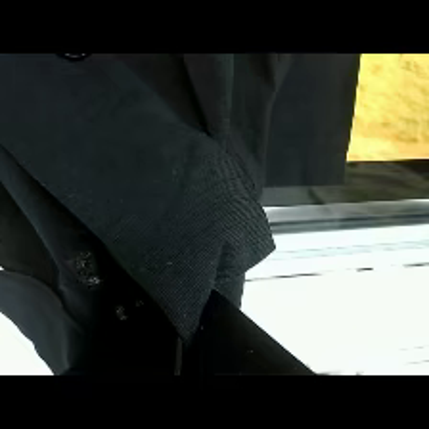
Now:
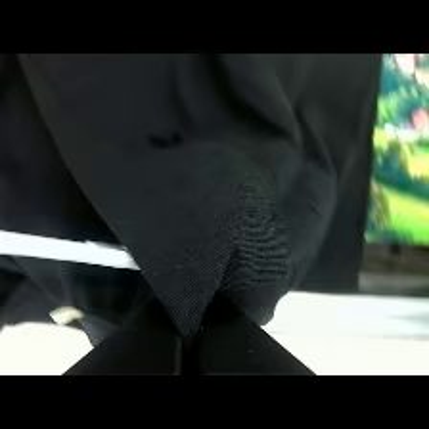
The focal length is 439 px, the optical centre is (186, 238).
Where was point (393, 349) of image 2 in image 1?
[423, 283]
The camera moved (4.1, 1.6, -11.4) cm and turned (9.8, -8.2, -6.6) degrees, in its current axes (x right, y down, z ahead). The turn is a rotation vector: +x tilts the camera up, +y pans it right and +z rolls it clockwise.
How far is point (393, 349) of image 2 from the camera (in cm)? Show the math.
Same point in image 1: (423, 283)
Lens distortion: small
Corrected for the turn = (423, 283) rotated by (-9.8, 8.2, 6.6) degrees = (511, 405)
Disparity in x = 511 - 393 = 118 px
Pixels from centre = 511 - 186 = 325 px
Depth = (focal length × move right - pixels from centre × move ahead) / disparity = (439 × 4.1 - 325 × (-11.4)) / 118 = (1799.9 - (-3705)) / 118 = 5504.9 / 118 = 46.7 cm
